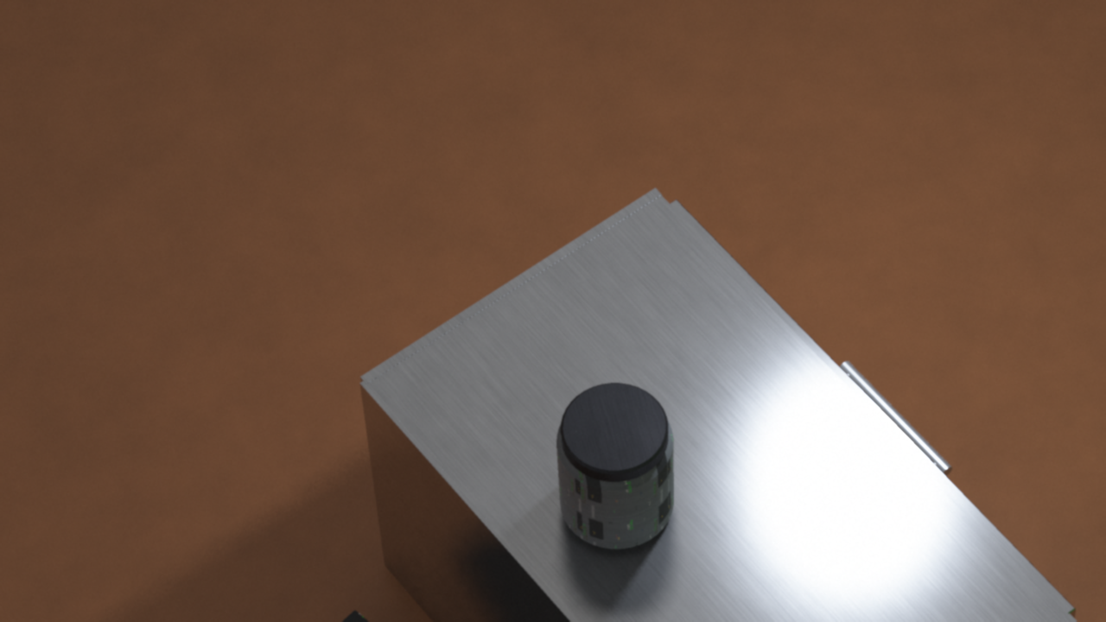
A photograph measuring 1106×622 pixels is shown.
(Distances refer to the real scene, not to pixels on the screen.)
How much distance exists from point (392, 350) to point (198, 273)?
0.639 ft

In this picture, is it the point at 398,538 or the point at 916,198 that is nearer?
the point at 398,538

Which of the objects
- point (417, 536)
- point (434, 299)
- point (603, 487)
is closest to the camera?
point (603, 487)

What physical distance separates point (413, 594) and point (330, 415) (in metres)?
0.199

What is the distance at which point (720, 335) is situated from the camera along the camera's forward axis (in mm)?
3013

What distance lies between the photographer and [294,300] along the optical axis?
3387 mm

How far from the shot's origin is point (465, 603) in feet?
10.129

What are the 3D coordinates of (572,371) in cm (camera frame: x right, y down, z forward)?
(1.5, 4.7, 299.9)

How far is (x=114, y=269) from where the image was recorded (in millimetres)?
3412

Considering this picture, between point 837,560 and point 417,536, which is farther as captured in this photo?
point 417,536

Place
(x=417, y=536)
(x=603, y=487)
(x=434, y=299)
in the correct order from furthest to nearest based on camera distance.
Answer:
(x=434, y=299) > (x=417, y=536) > (x=603, y=487)

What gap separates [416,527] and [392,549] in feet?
0.333

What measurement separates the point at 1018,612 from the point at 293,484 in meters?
0.709

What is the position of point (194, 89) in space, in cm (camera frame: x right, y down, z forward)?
(-32.9, -20.3, 352.2)

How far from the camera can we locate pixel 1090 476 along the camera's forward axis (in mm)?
3258

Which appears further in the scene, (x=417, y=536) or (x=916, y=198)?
(x=916, y=198)

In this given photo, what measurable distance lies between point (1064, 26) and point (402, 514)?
0.847 metres

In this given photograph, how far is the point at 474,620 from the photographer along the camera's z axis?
3091 mm

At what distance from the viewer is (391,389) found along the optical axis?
9.825 feet

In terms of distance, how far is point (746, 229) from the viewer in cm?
341.4

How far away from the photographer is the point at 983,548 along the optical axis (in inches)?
114.06

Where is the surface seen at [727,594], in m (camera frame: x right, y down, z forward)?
(0.131, 0.213, 2.881)

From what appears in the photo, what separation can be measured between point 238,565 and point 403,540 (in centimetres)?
17.3
